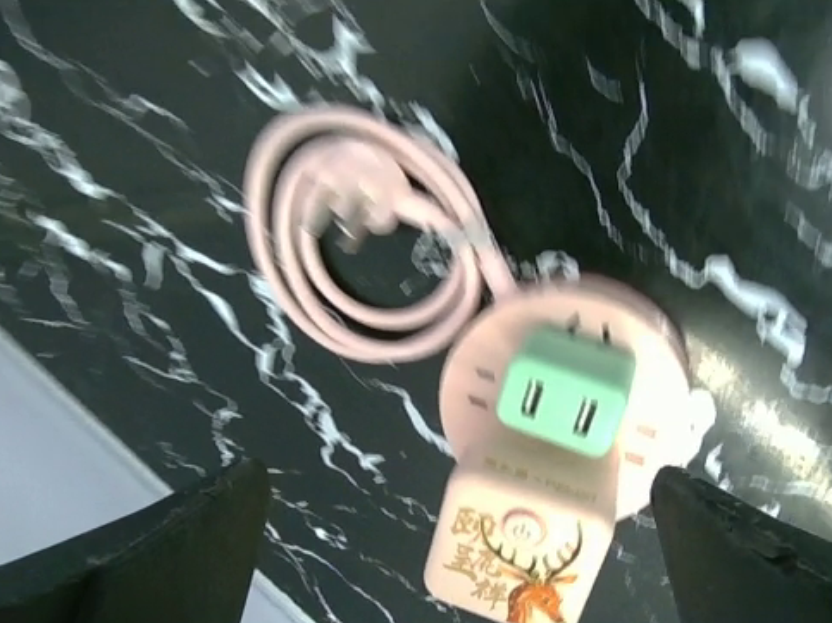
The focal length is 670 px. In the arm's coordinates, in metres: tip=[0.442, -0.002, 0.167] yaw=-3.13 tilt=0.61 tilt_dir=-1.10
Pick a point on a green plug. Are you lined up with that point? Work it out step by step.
Green plug: pixel (567, 405)
Going straight down, the gripper lands at: (530, 388)
Offset right in the picture ≈ 0.012 m
Offset up in the picture ≈ -0.004 m
Picture right, in the arm's axes = (cos(yaw), sin(yaw)) = (cos(-3.13), sin(-3.13)) = (-1.000, -0.012)
Picture up, in the arm's axes = (-sin(yaw), cos(yaw)) = (0.012, -1.000)
Move = offset right * picture right + offset up * picture up = 0.012 * (-1.000, -0.012) + (-0.004) * (0.012, -1.000) = (-0.012, 0.004) m
Target = tip + move = (0.442, -0.002) + (-0.012, 0.004) = (0.430, 0.002) m
Distance to move = sqrt((-0.012)^2 + 0.004^2) = 0.013 m
Lined up (within 0.02 m)? 0.013 < 0.02, so yes
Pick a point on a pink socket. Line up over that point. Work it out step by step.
Pink socket: pixel (510, 555)
Going straight down, the gripper lands at: (530, 388)
Offset right in the picture ≈ -0.003 m
Offset up in the picture ≈ -0.055 m
Picture right, in the arm's axes = (cos(yaw), sin(yaw)) = (cos(-3.13), sin(-3.13)) = (-1.000, -0.012)
Picture up, in the arm's axes = (-sin(yaw), cos(yaw)) = (0.012, -1.000)
Move = offset right * picture right + offset up * picture up = -0.003 * (-1.000, -0.012) + (-0.055) * (0.012, -1.000) = (0.002, 0.055) m
Target = tip + move = (0.442, -0.002) + (0.002, 0.055) = (0.444, 0.053) m
Distance to move = sqrt(0.002^2 + 0.055^2) = 0.055 m
Already lined up (within 0.02 m)? 0.055 >= 0.02, so no
